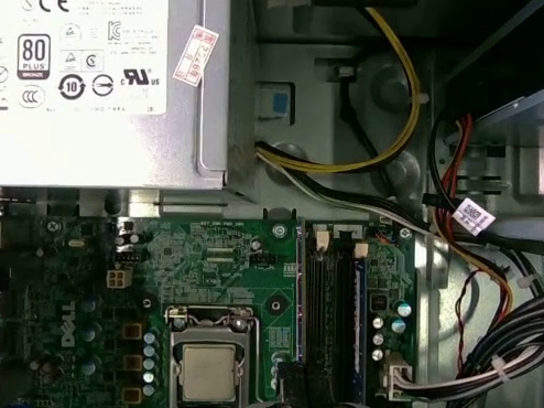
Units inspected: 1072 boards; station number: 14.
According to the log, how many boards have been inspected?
1072 boards.
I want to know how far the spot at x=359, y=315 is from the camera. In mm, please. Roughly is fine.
239 millimetres
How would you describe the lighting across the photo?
Uneven, with bright and dark areas.
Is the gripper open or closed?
The state of the gripper cannot be clearly determined from this photo.
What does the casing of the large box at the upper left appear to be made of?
The casing appears to be made of metal.
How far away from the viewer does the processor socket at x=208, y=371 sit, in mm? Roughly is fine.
245 millimetres
